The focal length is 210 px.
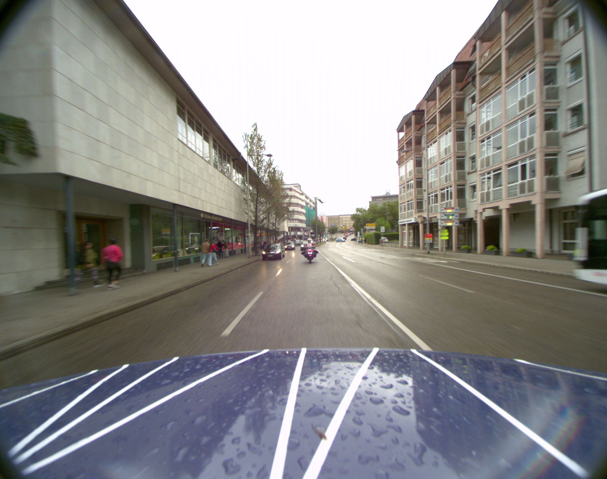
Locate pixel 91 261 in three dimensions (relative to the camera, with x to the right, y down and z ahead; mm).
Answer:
(-7295, 683, 7287)

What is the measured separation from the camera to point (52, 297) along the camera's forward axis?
6816mm

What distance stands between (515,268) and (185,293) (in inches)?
632

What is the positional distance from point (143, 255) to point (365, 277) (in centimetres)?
1121

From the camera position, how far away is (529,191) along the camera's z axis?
13805 mm

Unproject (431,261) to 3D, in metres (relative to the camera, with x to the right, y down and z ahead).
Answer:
(9.84, 1.51, 16.59)

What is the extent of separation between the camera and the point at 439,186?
23.0 meters

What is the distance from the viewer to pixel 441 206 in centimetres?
2285

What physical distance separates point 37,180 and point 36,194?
2.08 meters

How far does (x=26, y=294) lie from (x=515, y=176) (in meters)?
26.5

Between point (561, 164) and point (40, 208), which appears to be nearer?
point (40, 208)

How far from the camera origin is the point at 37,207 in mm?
7293

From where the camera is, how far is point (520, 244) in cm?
1788

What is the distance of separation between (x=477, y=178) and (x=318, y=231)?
3523cm

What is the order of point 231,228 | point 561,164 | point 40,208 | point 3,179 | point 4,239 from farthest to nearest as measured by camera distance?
1. point 231,228
2. point 561,164
3. point 40,208
4. point 4,239
5. point 3,179

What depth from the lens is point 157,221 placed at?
50.6 ft

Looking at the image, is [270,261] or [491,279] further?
[270,261]

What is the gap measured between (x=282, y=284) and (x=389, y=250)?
2529 cm

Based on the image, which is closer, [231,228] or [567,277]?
[567,277]

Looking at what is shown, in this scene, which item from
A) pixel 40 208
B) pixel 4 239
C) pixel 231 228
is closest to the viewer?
pixel 4 239

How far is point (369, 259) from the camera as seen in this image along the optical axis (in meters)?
18.2

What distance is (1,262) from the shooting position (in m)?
6.42

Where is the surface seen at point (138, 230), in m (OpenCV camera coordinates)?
(-8.56, -0.60, 11.01)
